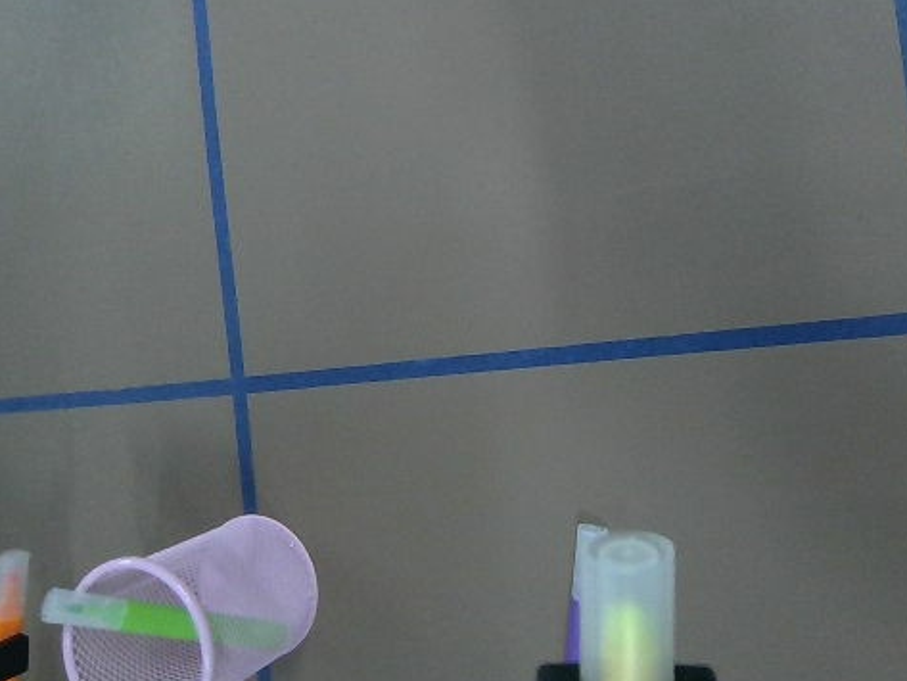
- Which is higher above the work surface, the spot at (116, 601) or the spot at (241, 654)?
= spot at (116, 601)
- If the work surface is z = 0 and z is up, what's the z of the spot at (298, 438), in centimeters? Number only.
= 0.0
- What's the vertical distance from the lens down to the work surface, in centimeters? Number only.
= 44.4
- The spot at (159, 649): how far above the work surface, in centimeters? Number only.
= 6.2
